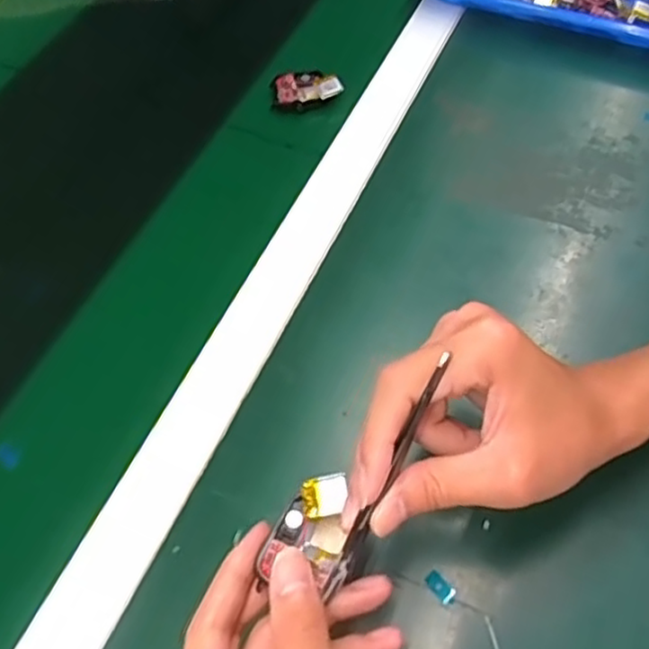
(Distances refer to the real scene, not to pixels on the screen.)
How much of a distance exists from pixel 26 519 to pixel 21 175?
0.724 meters

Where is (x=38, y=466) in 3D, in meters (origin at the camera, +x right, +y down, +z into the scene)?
(-0.179, 0.086, 0.480)

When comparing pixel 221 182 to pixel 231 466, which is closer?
pixel 231 466

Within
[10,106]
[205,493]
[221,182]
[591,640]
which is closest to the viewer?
[591,640]

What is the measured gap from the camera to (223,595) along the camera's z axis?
0.308 m

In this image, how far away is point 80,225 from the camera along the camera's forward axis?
3.678 feet

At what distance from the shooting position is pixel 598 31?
0.504 meters

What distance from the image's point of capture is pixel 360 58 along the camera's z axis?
2.189 feet

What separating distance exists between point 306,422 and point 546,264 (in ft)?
0.599

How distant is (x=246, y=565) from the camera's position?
0.322 metres

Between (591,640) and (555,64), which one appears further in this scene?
(555,64)

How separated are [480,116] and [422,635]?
35.7 cm

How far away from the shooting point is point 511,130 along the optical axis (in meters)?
0.502

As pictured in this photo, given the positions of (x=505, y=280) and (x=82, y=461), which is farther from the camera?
(x=82, y=461)

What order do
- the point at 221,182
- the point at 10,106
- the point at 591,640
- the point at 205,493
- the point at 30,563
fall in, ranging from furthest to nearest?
the point at 10,106 → the point at 221,182 → the point at 30,563 → the point at 205,493 → the point at 591,640

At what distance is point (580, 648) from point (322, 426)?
0.565ft

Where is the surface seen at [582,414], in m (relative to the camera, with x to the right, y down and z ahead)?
(0.115, 0.040, 0.300)

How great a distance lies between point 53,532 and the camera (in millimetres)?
474

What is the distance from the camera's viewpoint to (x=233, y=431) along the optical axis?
1.378ft

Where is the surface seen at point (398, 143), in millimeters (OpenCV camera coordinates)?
(57, -138, 504)

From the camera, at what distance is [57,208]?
1.096 metres

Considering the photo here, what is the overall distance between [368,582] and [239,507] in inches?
3.94

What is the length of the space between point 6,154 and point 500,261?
84.4 centimetres
